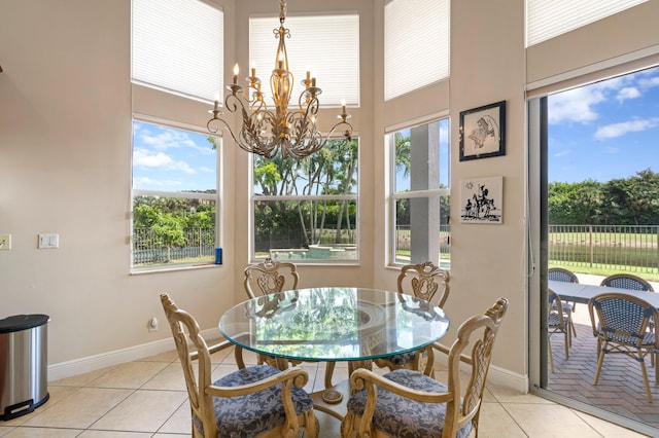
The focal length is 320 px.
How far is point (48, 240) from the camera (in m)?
2.752
